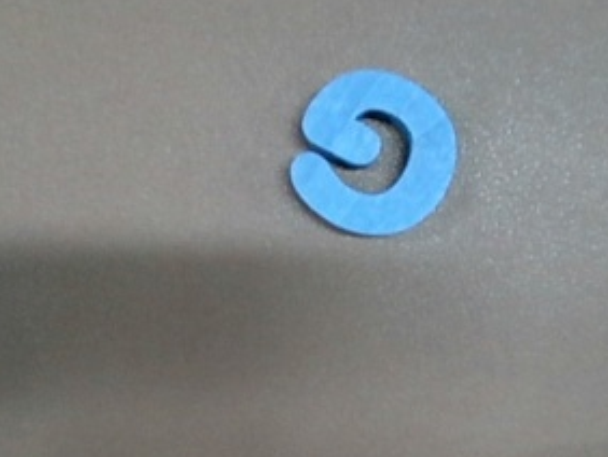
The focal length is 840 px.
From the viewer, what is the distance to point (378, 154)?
16.7 cm

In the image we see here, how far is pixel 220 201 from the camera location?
16.8cm

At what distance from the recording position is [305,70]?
0.168 m

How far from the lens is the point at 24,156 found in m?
0.168

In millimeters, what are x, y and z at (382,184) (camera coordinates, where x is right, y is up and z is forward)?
(16, 8, 168)

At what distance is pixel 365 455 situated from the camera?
168 mm

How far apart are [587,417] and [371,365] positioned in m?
0.046

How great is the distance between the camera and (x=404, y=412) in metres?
0.168

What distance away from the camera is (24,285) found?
16.7cm

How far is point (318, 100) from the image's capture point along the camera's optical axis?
0.162 m

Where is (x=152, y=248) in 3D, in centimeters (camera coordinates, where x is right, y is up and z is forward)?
(-3.0, -0.4, 16.8)

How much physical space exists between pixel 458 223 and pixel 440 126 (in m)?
0.020

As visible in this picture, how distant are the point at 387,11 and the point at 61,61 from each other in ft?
0.212

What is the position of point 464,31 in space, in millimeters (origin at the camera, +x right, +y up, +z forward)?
(32, 39, 169)

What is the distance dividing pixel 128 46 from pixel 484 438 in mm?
106

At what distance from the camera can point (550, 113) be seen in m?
0.168

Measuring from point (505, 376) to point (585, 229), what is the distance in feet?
0.110

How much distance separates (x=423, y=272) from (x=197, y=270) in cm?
4.5
